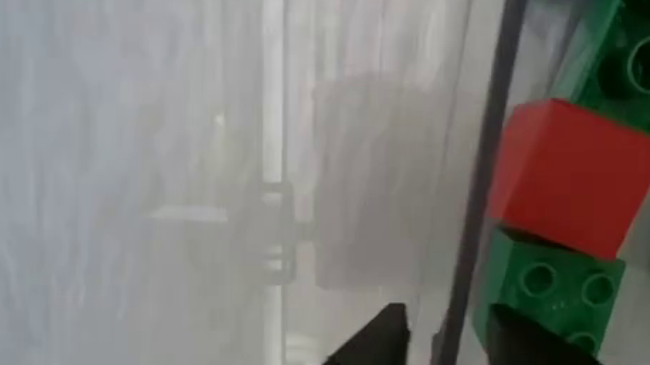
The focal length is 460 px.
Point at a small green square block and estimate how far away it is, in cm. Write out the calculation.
Position in the image: (551, 281)
Endpoints: (485, 283), (608, 318)
Apparent size = sqrt((608 - 485)^2 + (318 - 283)^2) = 128 px
Real size ≈ 3.5 cm
Depth = focal length * real size / apparent size = 460 * 3.5 / 128 = 12.6 cm
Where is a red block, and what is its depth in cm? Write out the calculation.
Position in the image: (576, 161)
Endpoints: (546, 237), (595, 114)
Apparent size = sqrt((595 - 546)^2 + (237 - 114)^2) = 132 px
Real size ≈ 3.0 cm
Depth = focal length * real size / apparent size = 460 * 3.0 / 132 = 10.5 cm
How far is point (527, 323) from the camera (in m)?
0.094
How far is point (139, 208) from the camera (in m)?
0.137
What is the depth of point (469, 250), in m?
0.143
